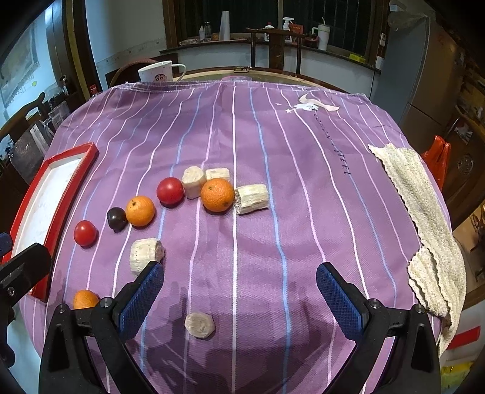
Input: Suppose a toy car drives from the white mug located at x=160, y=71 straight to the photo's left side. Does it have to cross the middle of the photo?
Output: no
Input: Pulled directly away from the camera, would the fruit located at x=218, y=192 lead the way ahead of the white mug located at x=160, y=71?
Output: no
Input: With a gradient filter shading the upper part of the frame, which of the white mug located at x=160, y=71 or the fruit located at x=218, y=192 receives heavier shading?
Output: the white mug
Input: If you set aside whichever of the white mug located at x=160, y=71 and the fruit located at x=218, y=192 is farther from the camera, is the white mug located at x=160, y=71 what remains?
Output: no
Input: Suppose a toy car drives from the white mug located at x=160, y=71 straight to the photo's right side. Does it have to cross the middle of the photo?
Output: yes
